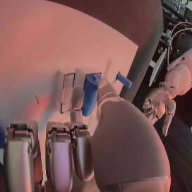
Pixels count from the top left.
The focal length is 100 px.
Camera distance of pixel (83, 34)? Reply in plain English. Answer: Looks like 12.1 cm.
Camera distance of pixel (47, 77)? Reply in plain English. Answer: Looks like 10.7 cm.
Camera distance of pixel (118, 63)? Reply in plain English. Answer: Looks like 23.8 cm.
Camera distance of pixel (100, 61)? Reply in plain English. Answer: Looks like 17.6 cm.
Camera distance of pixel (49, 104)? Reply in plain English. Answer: Looks like 12.6 cm.
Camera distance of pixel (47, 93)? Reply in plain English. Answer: Looks like 11.7 cm.
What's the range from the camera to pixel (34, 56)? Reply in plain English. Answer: Pixel (34, 56) sits about 8.4 cm away.
